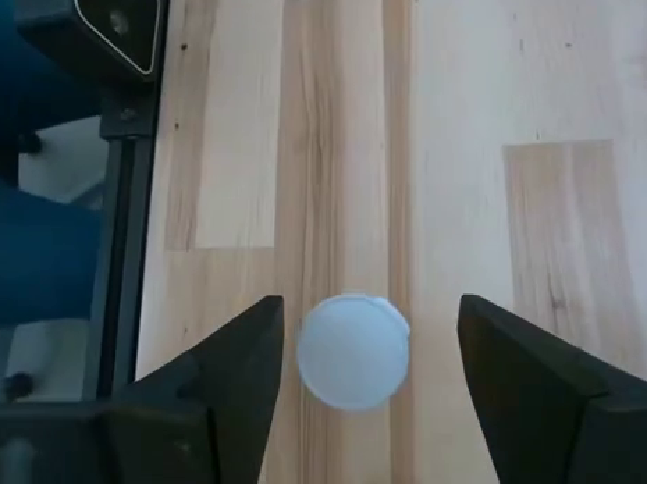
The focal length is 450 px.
Operator: Find the true width of the white-capped medicine bottle @ (354, 351). (in cm)
Robot: 2.5 cm
Operator: Tell me how far into the scene the white-capped medicine bottle @ (354, 351) sits, measured from the camera. (in cm)
Robot: 10.0 cm
